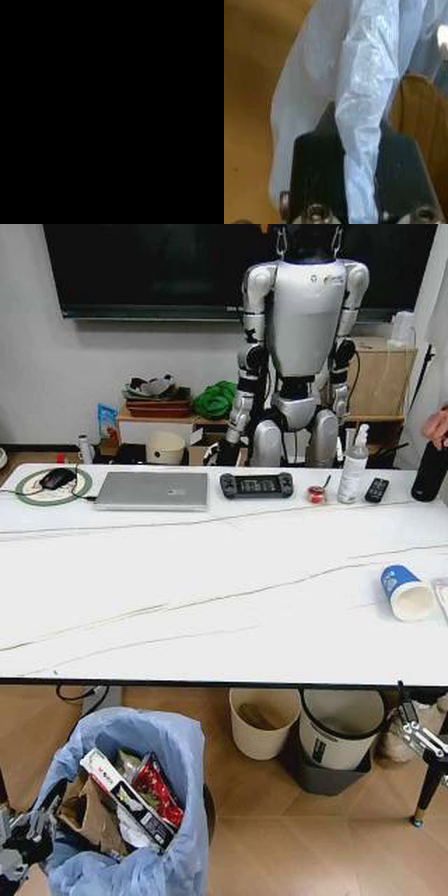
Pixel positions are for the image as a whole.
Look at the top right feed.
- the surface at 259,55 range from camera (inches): 49.1
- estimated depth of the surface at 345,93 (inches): 3.9
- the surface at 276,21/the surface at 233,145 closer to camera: surface at 233,145
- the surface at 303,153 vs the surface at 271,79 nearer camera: surface at 303,153
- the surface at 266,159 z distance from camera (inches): 41.3
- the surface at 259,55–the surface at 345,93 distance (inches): 46.6
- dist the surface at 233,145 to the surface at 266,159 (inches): 3.7
